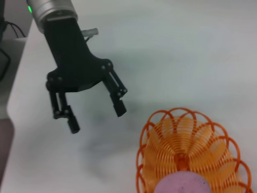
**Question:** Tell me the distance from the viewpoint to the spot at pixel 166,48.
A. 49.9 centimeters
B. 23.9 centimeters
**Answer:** A

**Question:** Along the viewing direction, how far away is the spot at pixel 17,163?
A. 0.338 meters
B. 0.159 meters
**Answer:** A

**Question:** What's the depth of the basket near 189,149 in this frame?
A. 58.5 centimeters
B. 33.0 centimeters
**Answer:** B

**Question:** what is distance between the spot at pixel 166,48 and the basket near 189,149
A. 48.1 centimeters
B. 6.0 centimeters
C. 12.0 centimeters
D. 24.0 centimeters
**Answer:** D

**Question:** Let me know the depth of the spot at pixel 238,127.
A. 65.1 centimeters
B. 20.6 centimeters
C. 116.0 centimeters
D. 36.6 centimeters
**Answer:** D

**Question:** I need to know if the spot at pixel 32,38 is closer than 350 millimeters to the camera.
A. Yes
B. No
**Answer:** B

